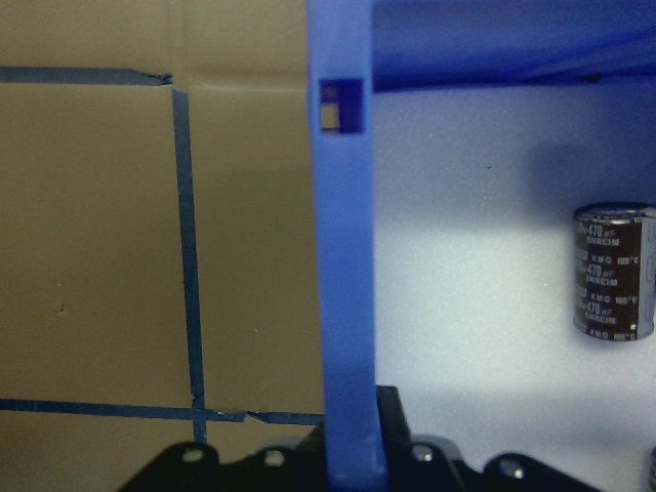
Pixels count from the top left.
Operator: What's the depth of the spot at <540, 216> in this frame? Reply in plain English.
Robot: The spot at <540, 216> is at a depth of 22.0 cm.
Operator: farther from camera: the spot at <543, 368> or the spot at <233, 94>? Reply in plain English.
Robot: Out of the spot at <543, 368> and the spot at <233, 94>, the one further from the camera is the spot at <233, 94>.
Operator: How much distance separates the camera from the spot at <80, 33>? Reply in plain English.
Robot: From the viewpoint of this photo, the spot at <80, 33> is 30.2 cm away.
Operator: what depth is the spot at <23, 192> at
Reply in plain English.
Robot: Seen from the camera, the spot at <23, 192> lies at a depth of 32.8 cm.
